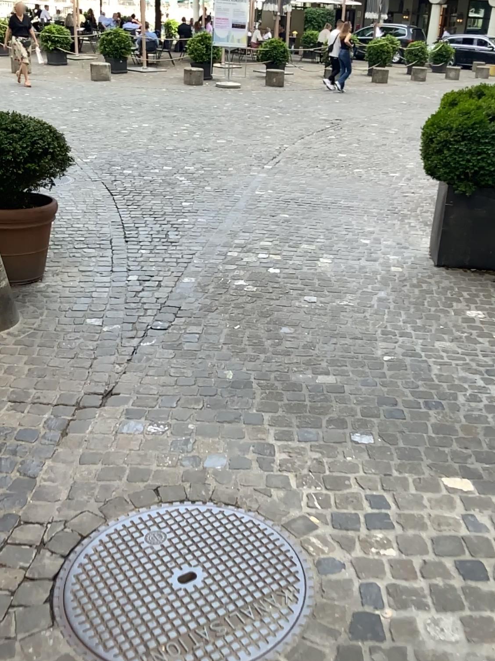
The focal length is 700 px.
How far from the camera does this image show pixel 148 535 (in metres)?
2.23

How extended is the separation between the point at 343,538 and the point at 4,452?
1.27m

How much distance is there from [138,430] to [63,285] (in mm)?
1763

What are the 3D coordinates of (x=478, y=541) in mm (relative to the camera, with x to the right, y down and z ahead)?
(726, 664, 2211)

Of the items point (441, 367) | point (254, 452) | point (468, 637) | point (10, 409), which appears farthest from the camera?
point (441, 367)

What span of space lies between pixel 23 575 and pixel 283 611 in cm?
75

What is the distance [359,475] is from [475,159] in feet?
9.40

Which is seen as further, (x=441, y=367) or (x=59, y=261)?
(x=59, y=261)

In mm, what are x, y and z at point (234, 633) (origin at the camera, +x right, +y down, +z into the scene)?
(-33, 793, 1874)

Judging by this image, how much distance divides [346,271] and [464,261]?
846 mm

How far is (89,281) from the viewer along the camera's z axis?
14.4ft

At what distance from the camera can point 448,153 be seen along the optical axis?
4.69m

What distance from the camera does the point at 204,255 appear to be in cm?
497

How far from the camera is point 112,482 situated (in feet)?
8.16

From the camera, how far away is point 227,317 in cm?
394

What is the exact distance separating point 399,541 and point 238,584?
54 centimetres

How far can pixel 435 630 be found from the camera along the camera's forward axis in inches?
74.0

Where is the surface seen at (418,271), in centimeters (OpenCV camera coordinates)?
(119, -41, 479)

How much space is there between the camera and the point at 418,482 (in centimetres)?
252

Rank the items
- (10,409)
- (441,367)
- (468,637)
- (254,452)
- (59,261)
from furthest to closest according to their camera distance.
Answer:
(59,261)
(441,367)
(10,409)
(254,452)
(468,637)

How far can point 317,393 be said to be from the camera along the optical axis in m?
3.15

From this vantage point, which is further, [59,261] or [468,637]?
[59,261]
